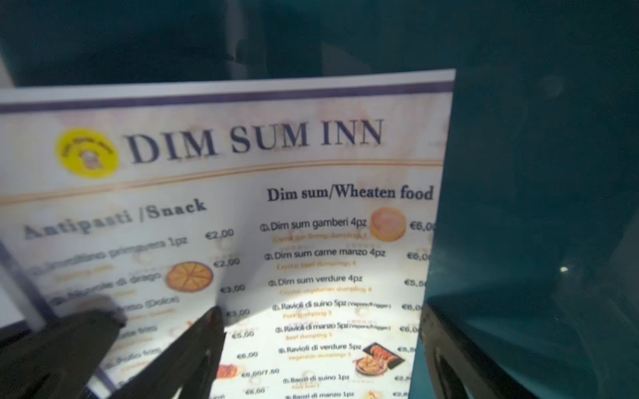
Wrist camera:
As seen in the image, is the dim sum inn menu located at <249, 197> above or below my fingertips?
Above.
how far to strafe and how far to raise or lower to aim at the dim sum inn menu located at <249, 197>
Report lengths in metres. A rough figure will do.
Left: 0.02 m, up: 0.05 m.
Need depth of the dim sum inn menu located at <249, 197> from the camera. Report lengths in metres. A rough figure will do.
0.08 m.
